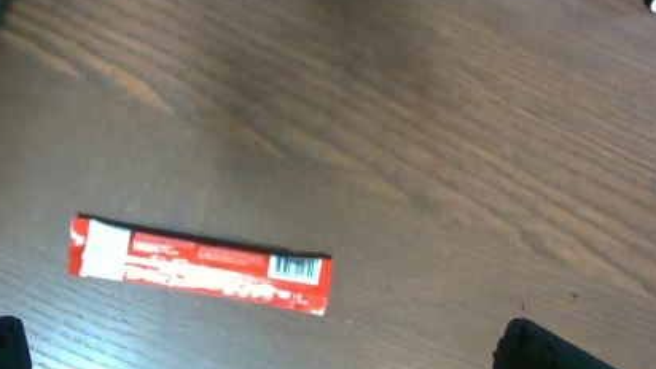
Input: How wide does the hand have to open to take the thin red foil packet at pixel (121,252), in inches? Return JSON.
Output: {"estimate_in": 1.3}
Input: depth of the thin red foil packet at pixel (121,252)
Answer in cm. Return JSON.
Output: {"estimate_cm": 31.2}
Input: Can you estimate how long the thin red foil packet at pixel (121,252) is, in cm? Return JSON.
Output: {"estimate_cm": 15.9}
